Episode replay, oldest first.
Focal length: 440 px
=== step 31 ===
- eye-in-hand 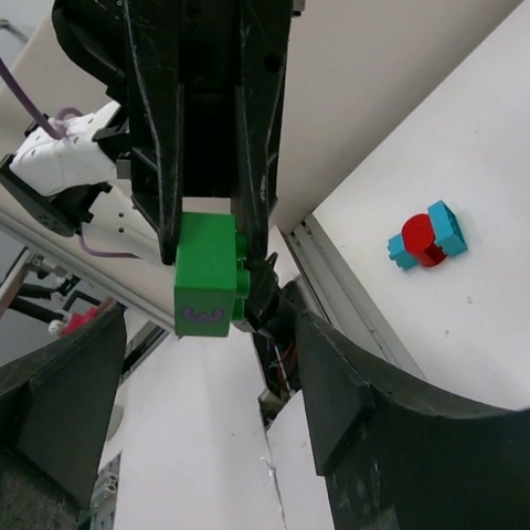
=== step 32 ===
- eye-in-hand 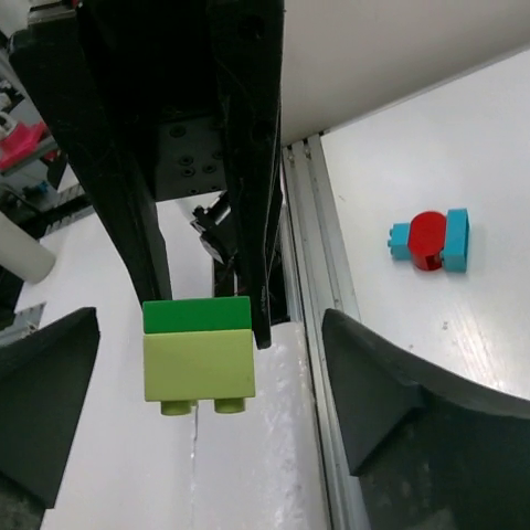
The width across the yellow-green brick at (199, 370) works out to 2 centimetres.
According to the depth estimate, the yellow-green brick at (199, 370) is 12 centimetres from the camera.
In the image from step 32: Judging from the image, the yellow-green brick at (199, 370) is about 3 centimetres long.
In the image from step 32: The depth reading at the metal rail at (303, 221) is 64 centimetres.
